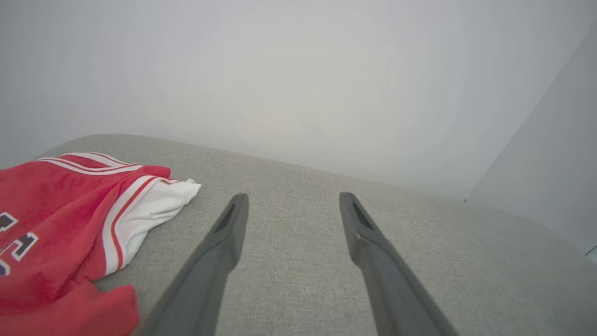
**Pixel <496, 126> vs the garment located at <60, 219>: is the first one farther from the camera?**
Yes

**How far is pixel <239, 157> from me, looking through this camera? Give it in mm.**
431

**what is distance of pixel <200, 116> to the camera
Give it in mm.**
552

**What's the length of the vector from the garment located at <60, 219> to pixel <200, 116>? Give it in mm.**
401

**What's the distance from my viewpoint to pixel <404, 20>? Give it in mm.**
465

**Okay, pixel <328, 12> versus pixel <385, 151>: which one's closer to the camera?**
pixel <328, 12>

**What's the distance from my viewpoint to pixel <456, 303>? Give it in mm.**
252

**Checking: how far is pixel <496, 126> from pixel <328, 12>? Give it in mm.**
545

